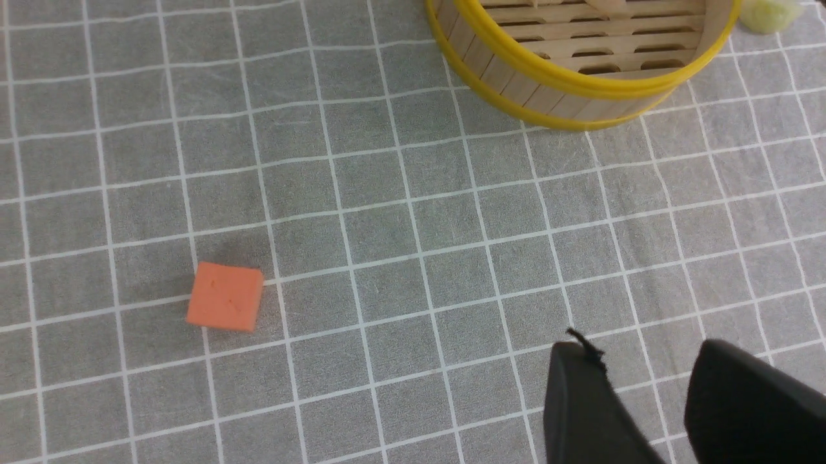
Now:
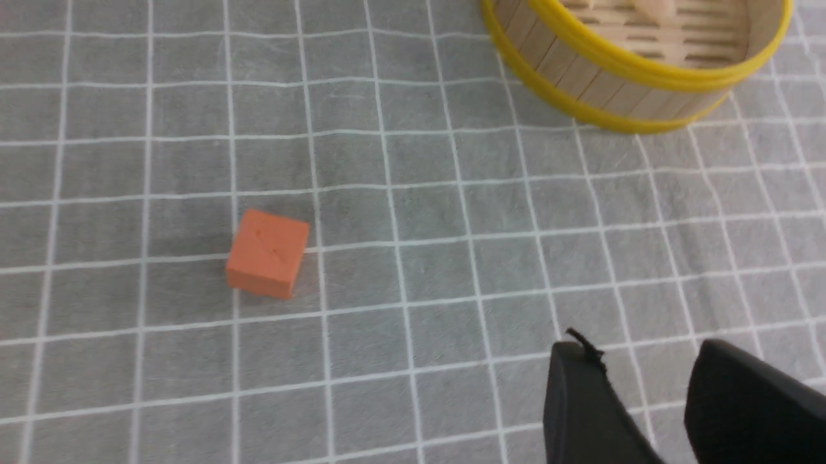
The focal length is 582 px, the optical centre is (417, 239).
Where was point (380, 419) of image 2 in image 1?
[342, 434]
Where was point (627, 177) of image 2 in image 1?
[575, 177]
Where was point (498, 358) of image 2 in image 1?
[451, 365]
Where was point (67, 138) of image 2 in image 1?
[27, 195]
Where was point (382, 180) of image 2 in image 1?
[333, 206]
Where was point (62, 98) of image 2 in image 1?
[16, 154]
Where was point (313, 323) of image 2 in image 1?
[278, 351]
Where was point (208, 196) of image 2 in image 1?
[169, 240]
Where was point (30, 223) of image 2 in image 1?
[8, 283]
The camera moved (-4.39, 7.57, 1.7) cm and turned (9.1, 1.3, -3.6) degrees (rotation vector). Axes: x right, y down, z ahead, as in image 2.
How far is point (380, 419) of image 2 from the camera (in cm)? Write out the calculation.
In image 1: (342, 434)
Lens distortion: small
With the camera's turn undone = (342, 434) rotated by (-9.1, -1.3, 3.6) degrees = (307, 538)
Parallax in y = 538 - 419 = 119 px
Pixels from centre = 538 - 239 = 299 px
Depth = (focal length · move down - pixels from centre · move ahead) / parallax = (582 · 7.57 - 299 · 1.7) / 119 = (4405.74 - 508.3) / 119 = 3897.44 / 119 = 32.8 cm
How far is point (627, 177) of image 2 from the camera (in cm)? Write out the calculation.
In image 1: (575, 177)
Lens distortion: small
With the camera's turn undone = (575, 177) rotated by (-9.1, -1.3, 3.6) degrees = (561, 279)
Parallax in y = 279 - 177 = 102 px
Pixels from centre = 279 - 239 = 40 px
Depth = (focal length · move down - pixels from centre · move ahead) / parallax = (582 · 7.57 - 40 · 1.7) / 102 = (4405.74 - 68) / 102 = 4337.74 / 102 = 42.5 cm
